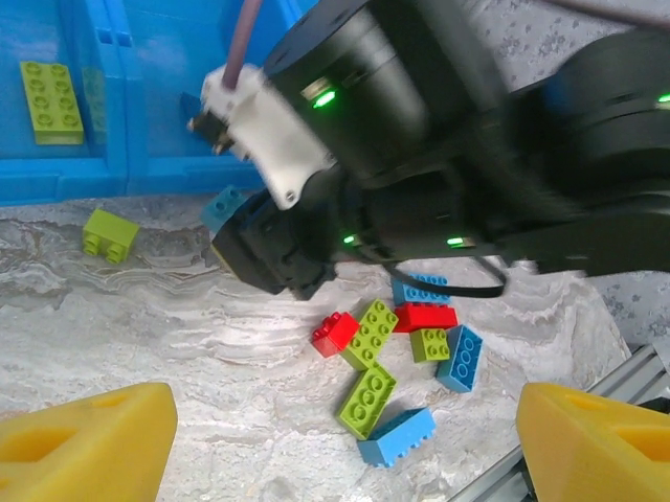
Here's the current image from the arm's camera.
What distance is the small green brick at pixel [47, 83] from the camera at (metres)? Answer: 0.317
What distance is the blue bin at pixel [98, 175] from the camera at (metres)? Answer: 0.276
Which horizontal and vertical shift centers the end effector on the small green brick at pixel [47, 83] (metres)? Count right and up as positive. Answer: -0.233, 0.054
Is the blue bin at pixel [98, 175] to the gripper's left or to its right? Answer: left
